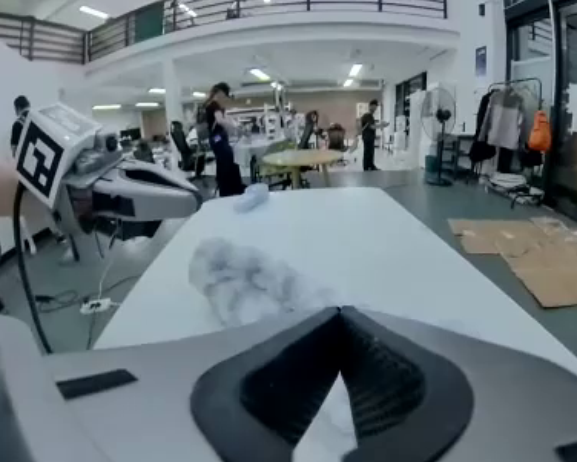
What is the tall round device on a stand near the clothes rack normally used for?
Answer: Blowing air to cool people
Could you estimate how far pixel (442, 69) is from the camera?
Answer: That's 329 cm.
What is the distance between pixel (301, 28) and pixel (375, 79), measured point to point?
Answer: They're about 273 cm apart.
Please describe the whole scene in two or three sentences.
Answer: A gripper with dark fingertips is held over a white table that has a crumpled grey and white item on it, and another gripper device with a black-and-white marker is at the left. Behind the table is a large indoor workspace with a few people, a round wooden table and an upper level with railings. On the right are a standing fan, a rack of hanging clothes and flat brown sheets on the floor.
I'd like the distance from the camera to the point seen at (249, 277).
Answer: The camera is 39 cm from the point seen at (249, 277).
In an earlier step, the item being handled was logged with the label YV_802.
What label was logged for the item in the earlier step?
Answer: The item was logged with the label YV_802.
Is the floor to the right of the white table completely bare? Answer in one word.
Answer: No
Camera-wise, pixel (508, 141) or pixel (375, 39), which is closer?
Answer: Pretty sure it's pixel (508, 141).
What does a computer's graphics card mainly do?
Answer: It mainly produces the images and video that are shown on the screen.
